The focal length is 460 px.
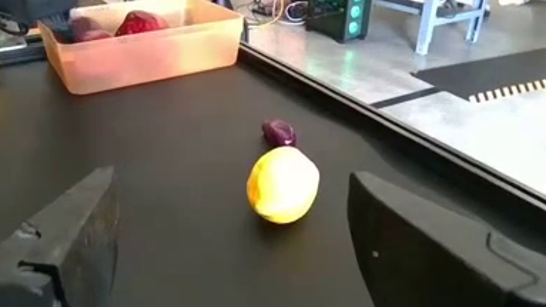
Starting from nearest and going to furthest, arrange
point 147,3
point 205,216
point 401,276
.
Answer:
point 401,276 < point 205,216 < point 147,3

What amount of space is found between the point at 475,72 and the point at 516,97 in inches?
15.95

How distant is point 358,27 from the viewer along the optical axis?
368.4 centimetres

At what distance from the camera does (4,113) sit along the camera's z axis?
49.0 centimetres

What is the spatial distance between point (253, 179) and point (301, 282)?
0.281 ft

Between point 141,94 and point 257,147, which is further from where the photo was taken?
point 141,94

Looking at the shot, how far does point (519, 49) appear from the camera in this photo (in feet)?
11.894

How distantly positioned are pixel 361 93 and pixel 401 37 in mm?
1216

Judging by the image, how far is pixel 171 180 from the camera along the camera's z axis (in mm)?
395

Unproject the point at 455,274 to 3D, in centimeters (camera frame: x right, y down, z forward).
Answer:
(2.6, 1.8, 7.4)

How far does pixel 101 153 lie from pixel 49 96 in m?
0.172

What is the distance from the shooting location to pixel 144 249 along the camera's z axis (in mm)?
319

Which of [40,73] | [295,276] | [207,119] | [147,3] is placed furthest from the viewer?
[147,3]

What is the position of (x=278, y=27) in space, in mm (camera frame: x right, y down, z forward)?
(40, -1086, 3974)

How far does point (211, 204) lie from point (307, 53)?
3159mm

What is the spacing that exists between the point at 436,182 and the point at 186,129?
0.241 m

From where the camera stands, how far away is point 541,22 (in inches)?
168.79

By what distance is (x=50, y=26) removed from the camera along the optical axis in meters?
0.551

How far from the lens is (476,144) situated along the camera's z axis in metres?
2.356

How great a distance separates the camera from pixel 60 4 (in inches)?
19.88

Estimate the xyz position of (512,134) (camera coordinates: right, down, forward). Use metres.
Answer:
(1.156, -0.099, 2.457)

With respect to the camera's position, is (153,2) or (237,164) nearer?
(237,164)

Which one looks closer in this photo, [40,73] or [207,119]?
[207,119]
